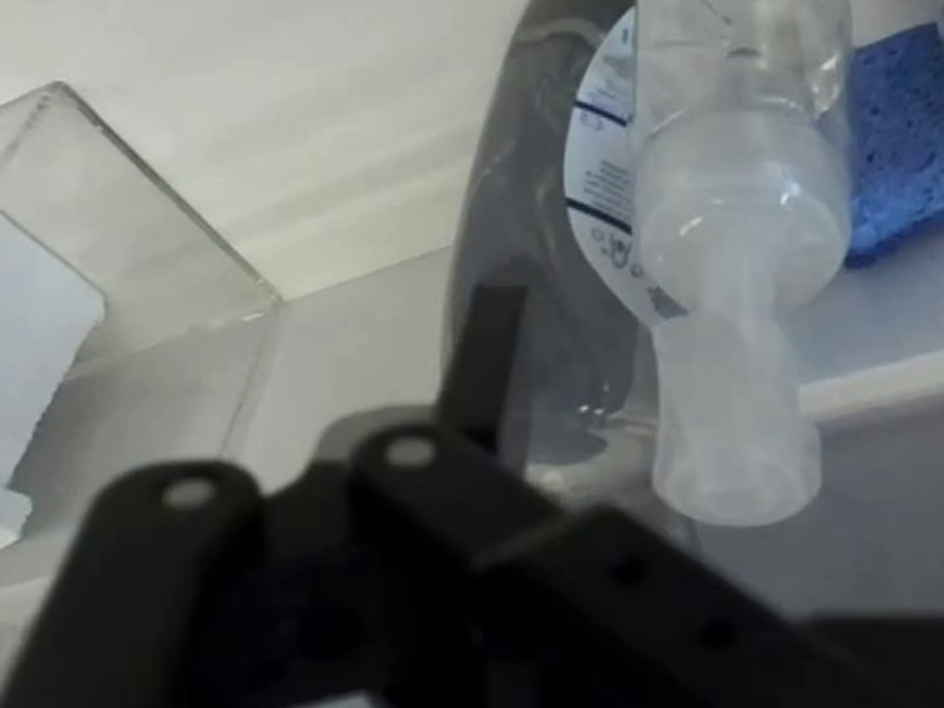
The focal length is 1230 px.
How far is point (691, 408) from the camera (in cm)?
20.0
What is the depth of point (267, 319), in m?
0.451
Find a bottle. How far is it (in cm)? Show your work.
Location: (740, 108)
Edge pixels: (639, 151), (847, 151)
Size in the image = 847 − 639 = 208 px
Physical size ≈ 4.1 cm
Depth = focal length × physical size ÷ size in the image = 1230 × 4.1 ÷ 208 = 24.2 cm
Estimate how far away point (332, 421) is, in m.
0.391
